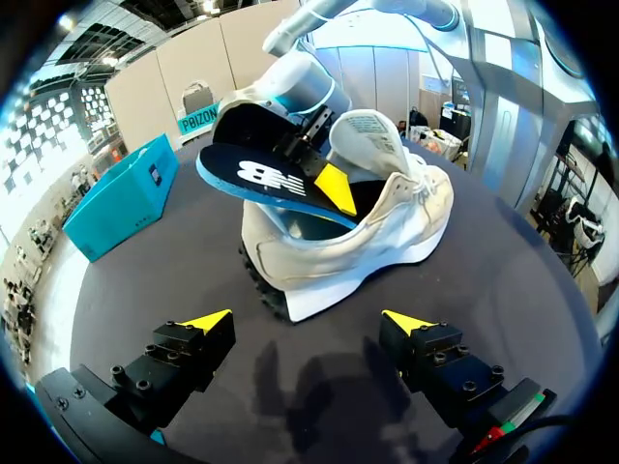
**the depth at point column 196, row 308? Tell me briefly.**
Roughly 8 in from the viewpoint.

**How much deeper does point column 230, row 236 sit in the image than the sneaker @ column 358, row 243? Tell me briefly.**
My estimate is 5 in.

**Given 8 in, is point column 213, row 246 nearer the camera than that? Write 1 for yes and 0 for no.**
0

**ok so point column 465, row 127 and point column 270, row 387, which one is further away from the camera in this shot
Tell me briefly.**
Point column 465, row 127, by depth.

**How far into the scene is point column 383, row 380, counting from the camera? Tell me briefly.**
Maybe 5 in.

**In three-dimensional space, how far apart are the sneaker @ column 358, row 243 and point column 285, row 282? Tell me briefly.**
About 3 in apart.

